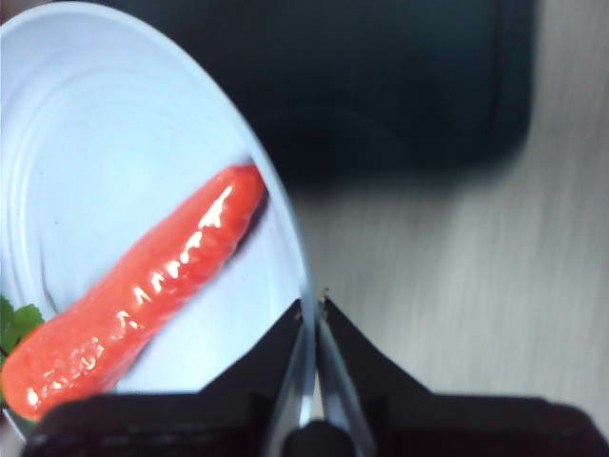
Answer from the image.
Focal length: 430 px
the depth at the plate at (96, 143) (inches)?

approx. 6.9 inches

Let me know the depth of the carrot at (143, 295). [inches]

approx. 6.4 inches

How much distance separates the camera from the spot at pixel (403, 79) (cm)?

approx. 19.3 centimetres

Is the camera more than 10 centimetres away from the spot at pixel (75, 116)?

yes

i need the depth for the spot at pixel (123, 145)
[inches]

approx. 6.7 inches

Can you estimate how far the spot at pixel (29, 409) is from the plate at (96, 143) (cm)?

approx. 11.6 centimetres

